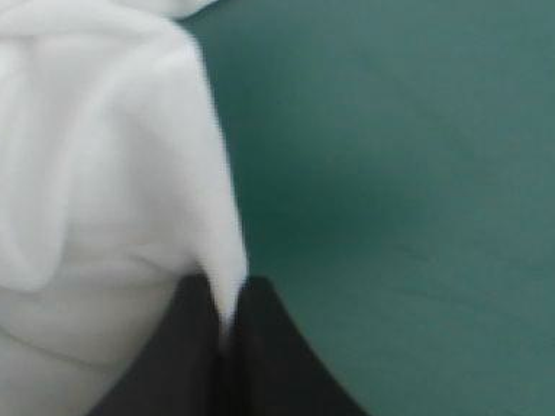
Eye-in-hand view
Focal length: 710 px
Range to pixel x=418, y=410?

Approximately 179 mm.

Please report the distance between the lens and pixel x=54, y=241.

Approximately 126 mm.

i need the depth for pixel x=489, y=402

Approximately 180 mm.

Give me the depth of pixel x=497, y=35.

Approximately 153 mm.

